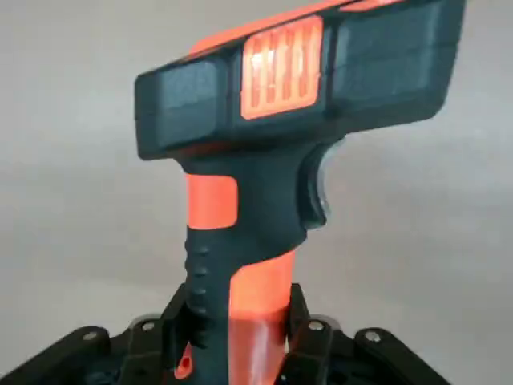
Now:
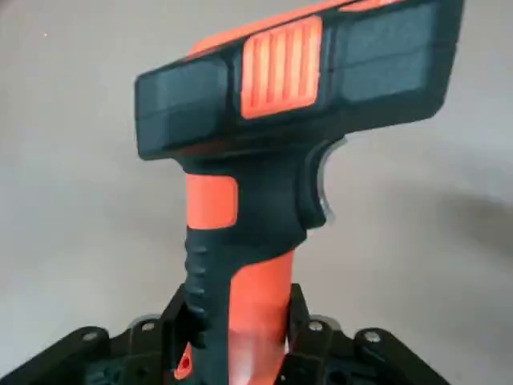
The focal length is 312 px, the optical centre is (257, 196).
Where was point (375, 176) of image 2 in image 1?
[431, 181]
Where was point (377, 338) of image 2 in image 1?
on the gripper
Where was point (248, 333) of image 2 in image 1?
moved
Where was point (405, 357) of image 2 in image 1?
on the gripper
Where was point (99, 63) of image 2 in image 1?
[51, 98]
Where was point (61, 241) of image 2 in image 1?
[31, 344]
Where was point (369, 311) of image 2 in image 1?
[447, 322]
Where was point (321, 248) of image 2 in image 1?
[385, 270]
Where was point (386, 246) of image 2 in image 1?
[454, 252]
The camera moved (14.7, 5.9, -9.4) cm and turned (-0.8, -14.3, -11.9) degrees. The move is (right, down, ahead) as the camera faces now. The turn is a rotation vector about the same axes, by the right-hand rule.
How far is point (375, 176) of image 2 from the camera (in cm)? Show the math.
Match in image 1: (431, 181)
Lens distortion: small
Without the rotation = (431, 181) rotated by (0.8, 14.3, 11.9) degrees = (552, 226)
Shift in x = 552 − 375 = 177 px
Pixels from centre = 552 − 257 = 295 px
Depth = (focal length × move right − pixels from centre × move ahead) / shift = (312 × 14.7 − 295 × (-9.4)) / 177 = (4586.4 − (-2773)) / 177 = 7359.4 / 177 = 41.6 cm
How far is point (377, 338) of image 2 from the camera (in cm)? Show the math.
Match in image 1: it moves with the camera, so can't triangulate
Depth by eye ≈ 9.7 cm
